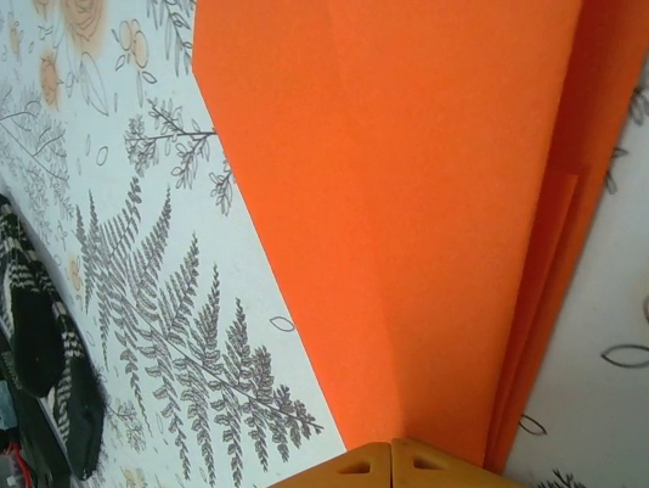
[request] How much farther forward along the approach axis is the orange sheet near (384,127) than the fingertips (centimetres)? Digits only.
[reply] 1.4
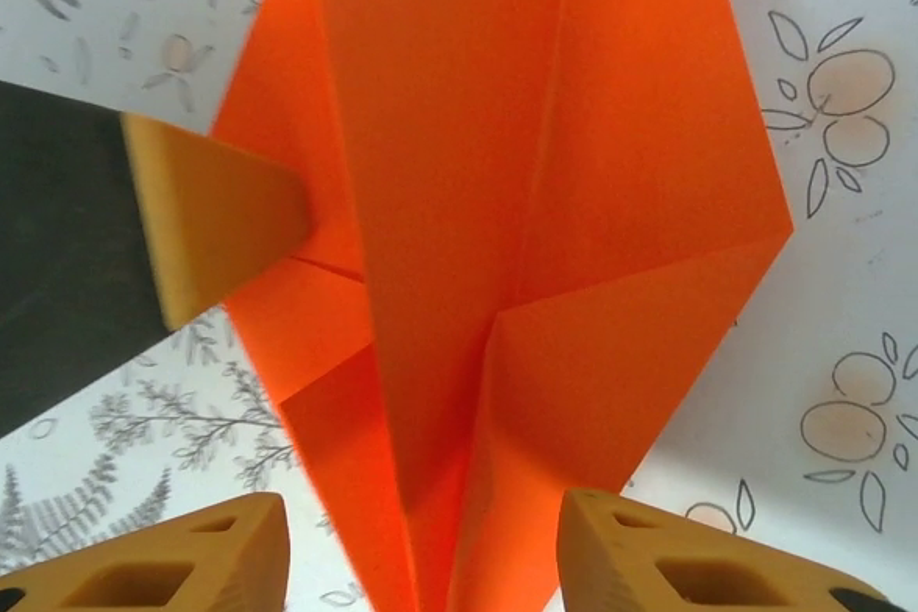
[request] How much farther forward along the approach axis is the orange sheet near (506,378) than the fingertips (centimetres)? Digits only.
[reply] 2.5
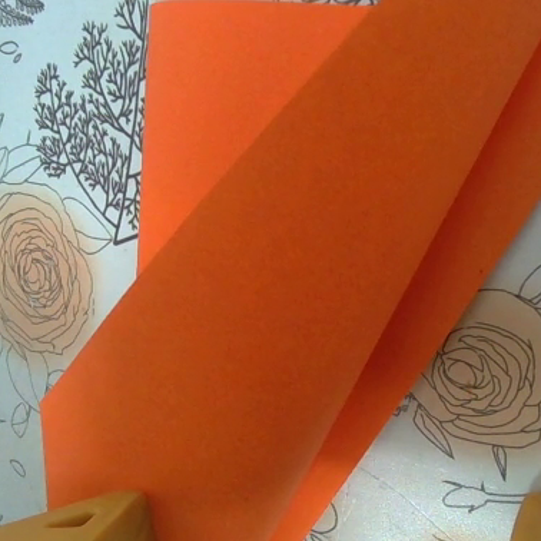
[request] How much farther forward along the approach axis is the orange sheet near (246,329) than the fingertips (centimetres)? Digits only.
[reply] 0.5
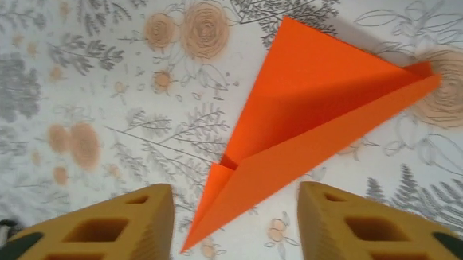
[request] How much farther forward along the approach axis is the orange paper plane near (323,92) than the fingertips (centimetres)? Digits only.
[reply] 8.9
